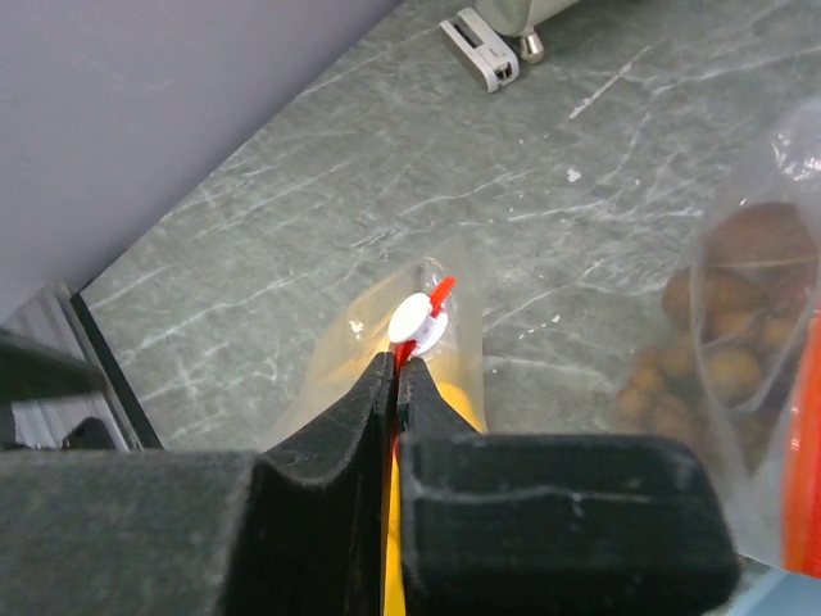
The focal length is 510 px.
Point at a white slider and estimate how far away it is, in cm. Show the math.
Pixel: (412, 321)
Edge pixels: (398, 308), (435, 343)
Apparent size = sqrt((435 - 398)^2 + (343 - 308)^2) = 51 px
Real size ≈ 1.4 cm
Distance = focal length * real size / apparent size = 510 * 1.4 / 51 = 14.0 cm
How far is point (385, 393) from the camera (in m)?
0.119
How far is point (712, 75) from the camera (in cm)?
44.4
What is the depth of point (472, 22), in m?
0.513
